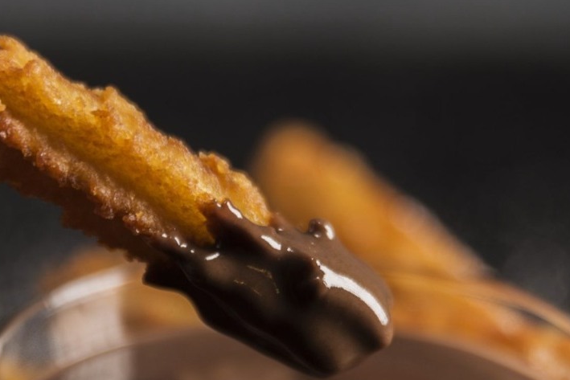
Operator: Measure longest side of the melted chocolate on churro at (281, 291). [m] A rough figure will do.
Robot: 0.03 metres
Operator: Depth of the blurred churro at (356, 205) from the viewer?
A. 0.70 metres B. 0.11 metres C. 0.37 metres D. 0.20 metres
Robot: C. 0.37 metres
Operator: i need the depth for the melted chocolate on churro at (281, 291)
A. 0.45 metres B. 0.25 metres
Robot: B. 0.25 metres
